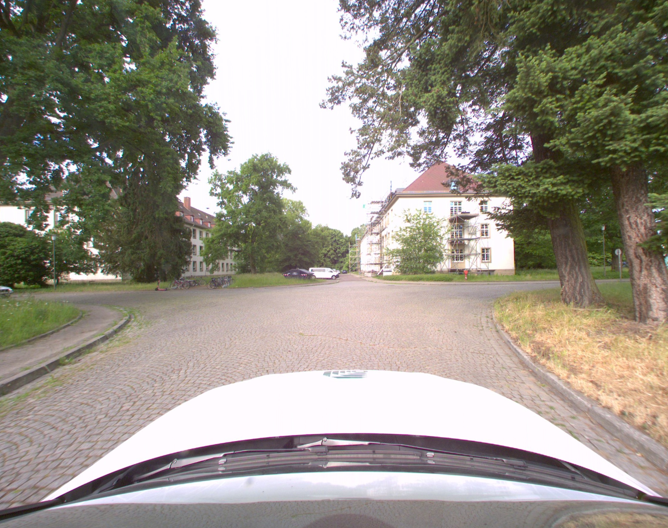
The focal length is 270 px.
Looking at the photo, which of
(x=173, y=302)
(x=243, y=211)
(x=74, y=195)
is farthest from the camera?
(x=243, y=211)

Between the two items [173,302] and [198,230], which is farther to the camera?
[198,230]

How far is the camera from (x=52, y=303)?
958 centimetres

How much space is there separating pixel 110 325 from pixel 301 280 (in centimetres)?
2377

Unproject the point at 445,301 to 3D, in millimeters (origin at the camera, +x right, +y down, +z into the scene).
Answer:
(5013, 1681, 12177)

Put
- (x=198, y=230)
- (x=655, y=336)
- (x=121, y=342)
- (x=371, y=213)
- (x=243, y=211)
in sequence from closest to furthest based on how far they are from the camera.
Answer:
(x=655, y=336), (x=121, y=342), (x=243, y=211), (x=371, y=213), (x=198, y=230)

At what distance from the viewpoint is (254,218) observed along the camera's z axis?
44818 millimetres

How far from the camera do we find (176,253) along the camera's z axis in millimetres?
33373

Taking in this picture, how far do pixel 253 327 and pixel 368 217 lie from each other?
4745 cm

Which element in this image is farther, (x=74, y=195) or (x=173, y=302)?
(x=173, y=302)

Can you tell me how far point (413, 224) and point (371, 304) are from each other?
30481 millimetres

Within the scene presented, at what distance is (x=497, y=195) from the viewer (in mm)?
6063

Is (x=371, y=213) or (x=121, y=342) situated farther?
(x=371, y=213)

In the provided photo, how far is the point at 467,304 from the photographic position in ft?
37.6

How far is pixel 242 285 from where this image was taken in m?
27.3

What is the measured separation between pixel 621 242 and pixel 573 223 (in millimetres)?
1839

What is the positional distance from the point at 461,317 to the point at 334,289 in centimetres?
1319

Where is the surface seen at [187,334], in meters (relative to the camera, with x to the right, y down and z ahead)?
(-3.59, 1.72, 6.82)

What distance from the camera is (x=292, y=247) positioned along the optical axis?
6352 centimetres

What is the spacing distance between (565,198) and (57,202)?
1772 centimetres

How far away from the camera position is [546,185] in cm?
525

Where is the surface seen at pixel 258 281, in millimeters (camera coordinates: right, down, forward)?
(-7777, 1814, 28613)

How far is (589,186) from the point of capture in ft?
17.7
